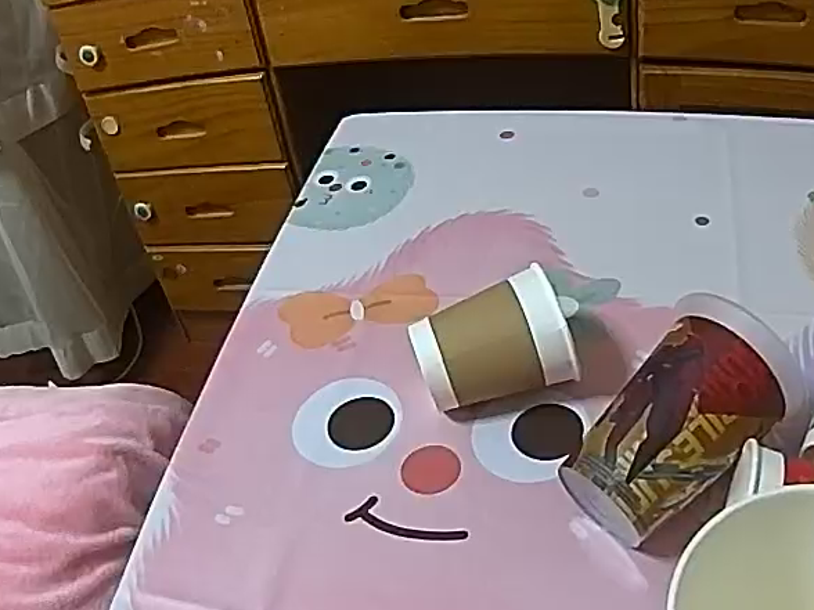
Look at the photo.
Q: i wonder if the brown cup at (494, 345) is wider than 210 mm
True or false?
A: false
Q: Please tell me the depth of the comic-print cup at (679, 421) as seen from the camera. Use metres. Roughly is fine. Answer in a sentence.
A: From the viewpoint of this photo, the comic-print cup at (679, 421) is 0.45 m away.
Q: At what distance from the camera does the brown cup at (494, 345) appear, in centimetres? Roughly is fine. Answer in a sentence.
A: The estimated depth of the brown cup at (494, 345) from the camera is 53 cm.
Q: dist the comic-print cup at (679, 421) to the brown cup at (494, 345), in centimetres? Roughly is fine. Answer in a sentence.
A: The Euclidean distance from the comic-print cup at (679, 421) to the brown cup at (494, 345) measures 13 cm.
